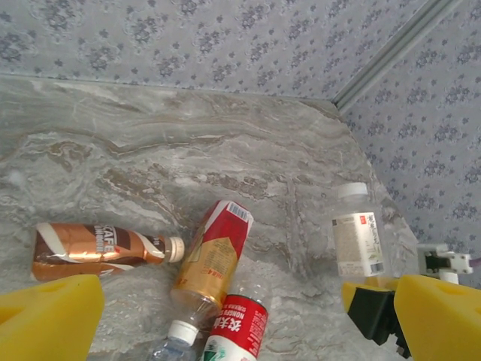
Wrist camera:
Does hugging the right side of the frame give more or less clearance from the white bottle at pixel (361, 251) than hugging the left side? Answer: Less.
With y pointing up, when moving the mouse from the white bottle at pixel (361, 251) to the white cap at pixel (181, 330), is the vertical offset positive or negative? Answer: Negative.
Would pushing the white bottle at pixel (361, 251) toward the white cap at pixel (181, 330) send it rightward in this image? Answer: No.
If the gripper shifted slightly left, as seen from its camera, would its distance to the white cap at pixel (181, 330) become smaller or larger? Answer: Smaller.
